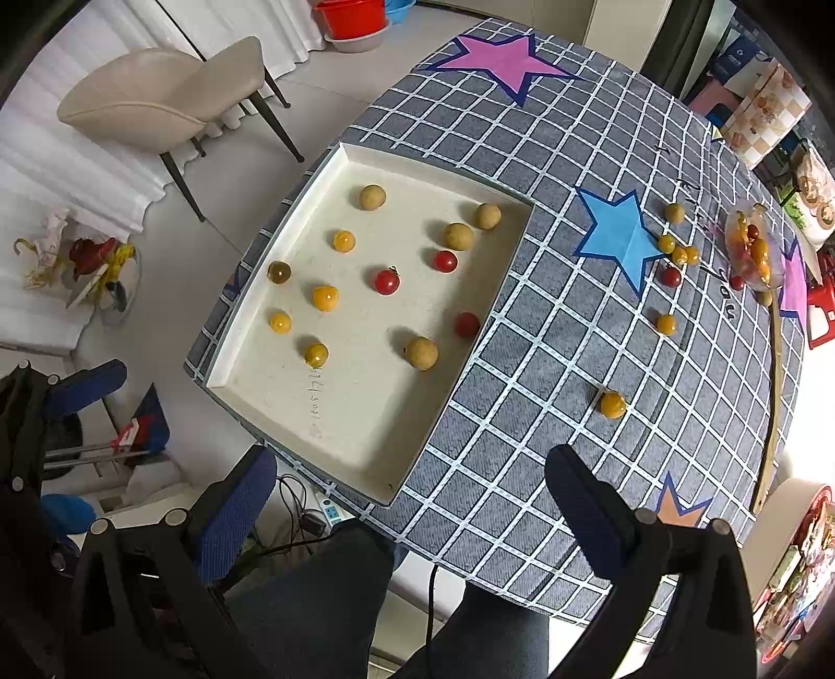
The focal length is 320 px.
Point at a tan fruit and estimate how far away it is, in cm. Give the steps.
Pixel: (421, 352)
Edge pixels: (410, 341), (433, 364)
Size in the image = sqrt((433 - 410)^2 + (364 - 341)^2) = 33 px
Physical size: about 2.6 cm
Depth = focal length * physical size / size in the image = 320 * 2.6 / 33 = 25.2 cm
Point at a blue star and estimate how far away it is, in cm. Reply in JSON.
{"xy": [619, 236], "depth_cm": 26.8}
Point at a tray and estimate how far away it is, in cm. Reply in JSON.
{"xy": [360, 418], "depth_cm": 27.5}
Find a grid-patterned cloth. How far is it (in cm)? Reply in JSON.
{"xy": [569, 331], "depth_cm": 26.6}
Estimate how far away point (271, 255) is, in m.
0.280
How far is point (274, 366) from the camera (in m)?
0.289
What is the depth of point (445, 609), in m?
0.746
